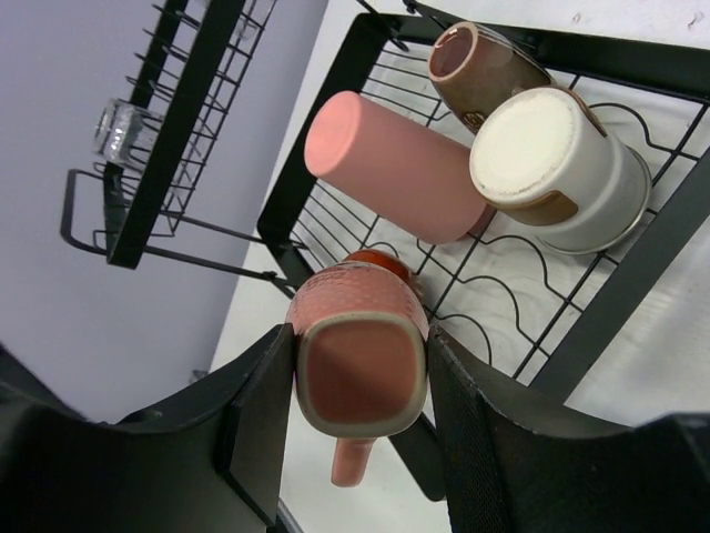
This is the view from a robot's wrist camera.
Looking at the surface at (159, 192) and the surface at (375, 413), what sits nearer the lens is the surface at (375, 413).
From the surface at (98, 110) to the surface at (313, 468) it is 21.3 inches.
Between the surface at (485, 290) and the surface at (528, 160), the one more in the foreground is the surface at (528, 160).
